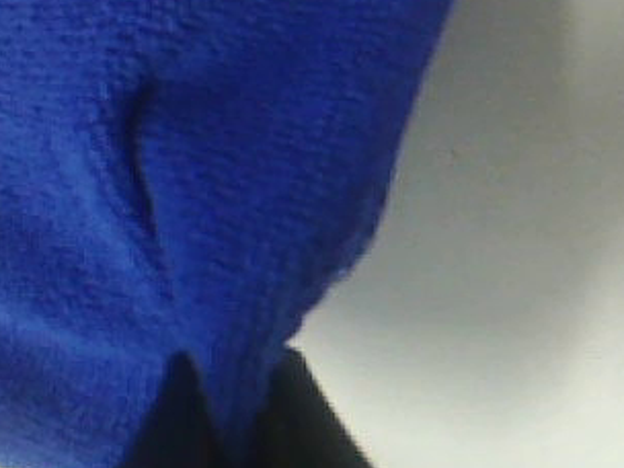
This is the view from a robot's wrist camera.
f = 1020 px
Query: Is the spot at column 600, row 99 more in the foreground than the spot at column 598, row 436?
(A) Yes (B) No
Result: A
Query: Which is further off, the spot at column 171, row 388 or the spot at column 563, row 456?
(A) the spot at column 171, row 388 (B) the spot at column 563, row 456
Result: B
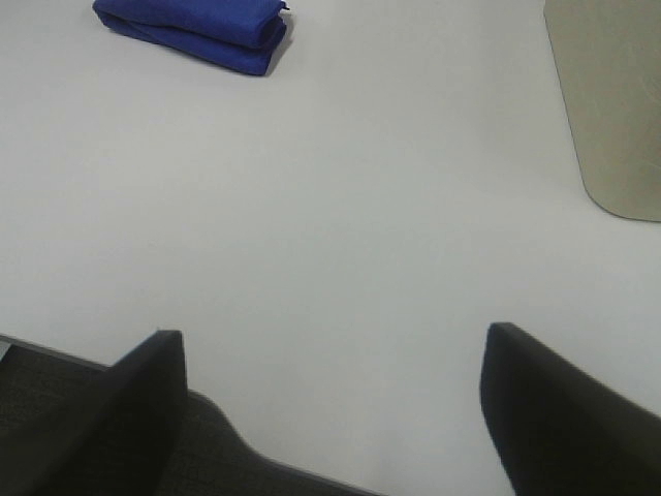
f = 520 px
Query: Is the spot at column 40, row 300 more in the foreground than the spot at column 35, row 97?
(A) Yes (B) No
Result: A
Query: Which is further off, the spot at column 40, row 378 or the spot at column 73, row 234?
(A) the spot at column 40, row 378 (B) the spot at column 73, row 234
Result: B
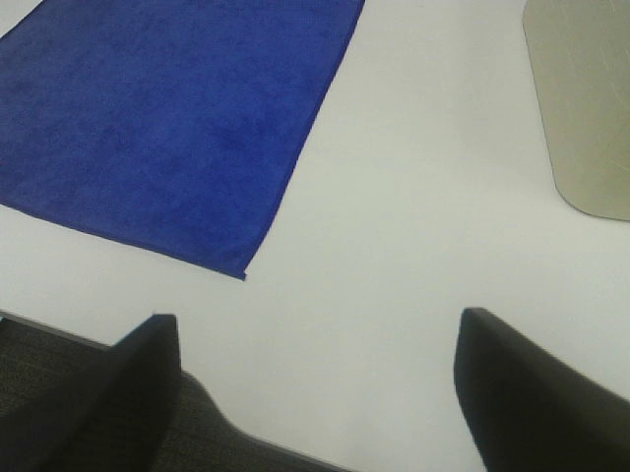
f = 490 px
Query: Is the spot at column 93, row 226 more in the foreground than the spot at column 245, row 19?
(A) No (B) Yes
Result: B
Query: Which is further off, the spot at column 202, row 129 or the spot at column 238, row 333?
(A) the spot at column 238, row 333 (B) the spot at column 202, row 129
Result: B
